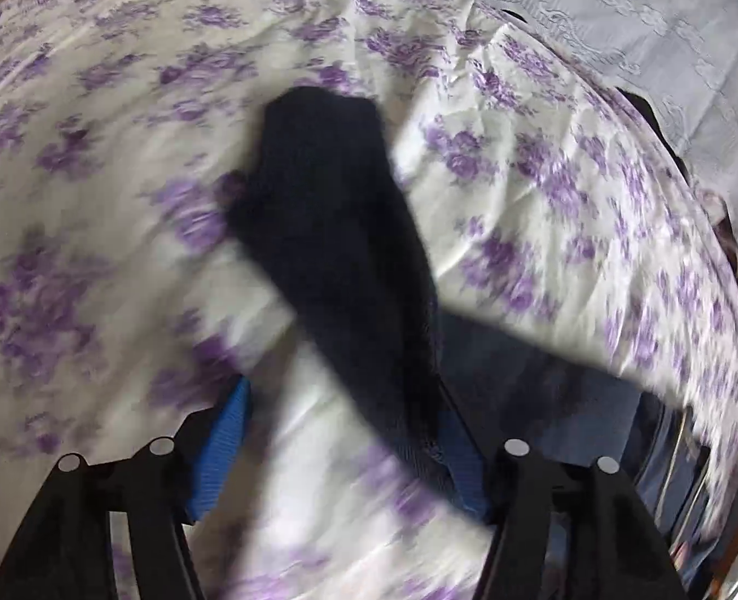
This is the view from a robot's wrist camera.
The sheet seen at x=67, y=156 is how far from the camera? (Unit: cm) That's 10.8 cm.
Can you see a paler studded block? no
